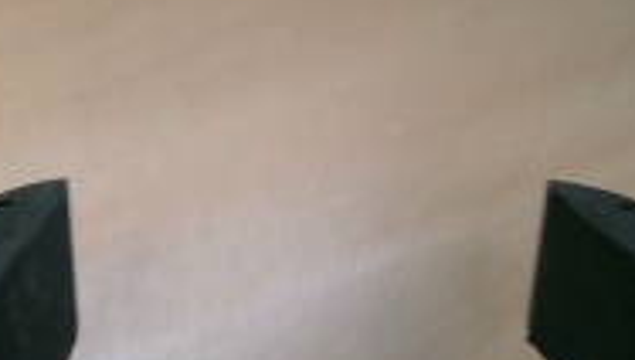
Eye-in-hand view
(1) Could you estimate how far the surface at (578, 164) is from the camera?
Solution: Roughly 15.1 centimeters.
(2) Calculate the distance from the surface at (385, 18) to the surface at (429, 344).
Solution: About 7.9 centimeters.
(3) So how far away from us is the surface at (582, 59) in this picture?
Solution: The depth is 16.8 centimeters.
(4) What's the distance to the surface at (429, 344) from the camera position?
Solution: It's about 12.6 centimeters away.
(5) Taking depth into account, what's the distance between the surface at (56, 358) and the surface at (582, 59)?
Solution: Around 12.9 centimeters, point to point.
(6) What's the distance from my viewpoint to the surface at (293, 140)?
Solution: Looks like 14.9 centimeters.
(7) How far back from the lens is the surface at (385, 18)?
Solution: About 17.1 centimeters from the camera.
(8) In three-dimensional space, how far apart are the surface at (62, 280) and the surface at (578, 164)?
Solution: I get 10.3 centimeters.
